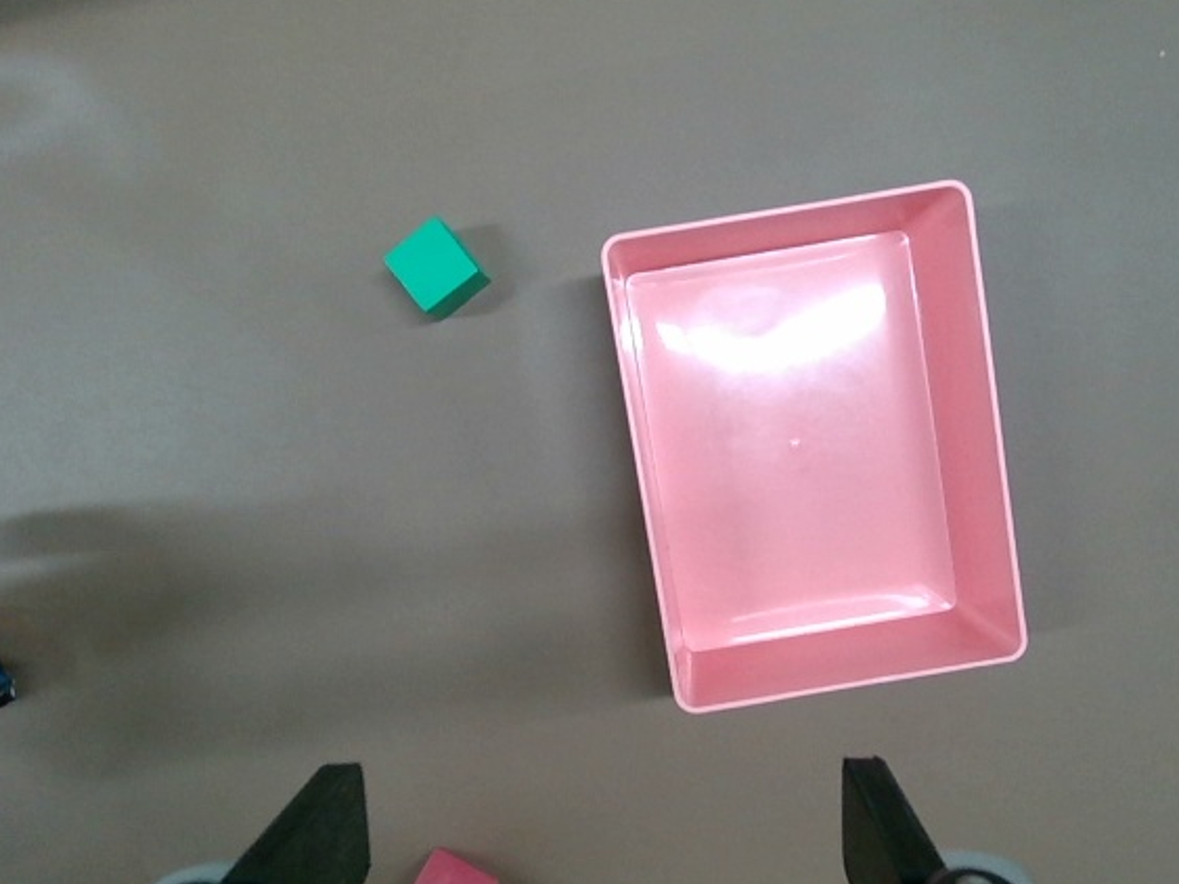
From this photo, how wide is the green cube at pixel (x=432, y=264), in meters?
0.049 meters
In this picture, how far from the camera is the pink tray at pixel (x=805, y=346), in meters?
0.617 meters
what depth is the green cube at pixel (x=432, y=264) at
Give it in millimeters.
565 millimeters
